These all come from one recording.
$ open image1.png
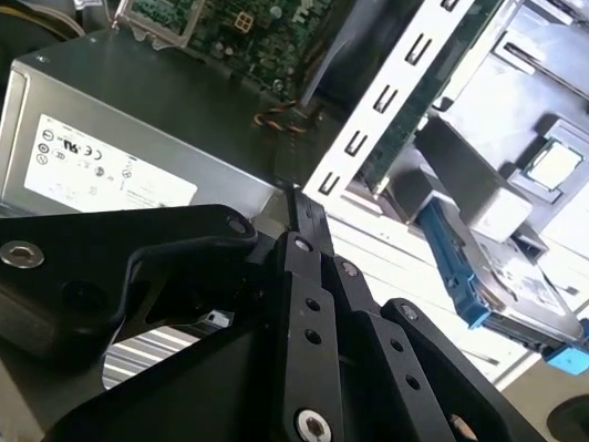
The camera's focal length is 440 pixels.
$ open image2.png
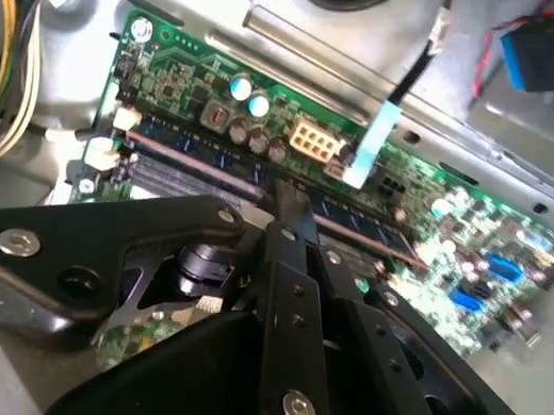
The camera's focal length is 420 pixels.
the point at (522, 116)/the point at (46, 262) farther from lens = the point at (522, 116)
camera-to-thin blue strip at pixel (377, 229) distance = 18.9 cm
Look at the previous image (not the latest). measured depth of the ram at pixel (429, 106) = 27.4 cm
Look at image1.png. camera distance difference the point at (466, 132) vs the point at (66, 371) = 29.4 cm
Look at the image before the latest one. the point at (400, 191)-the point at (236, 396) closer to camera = the point at (236, 396)
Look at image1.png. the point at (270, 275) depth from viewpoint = 11.0 cm
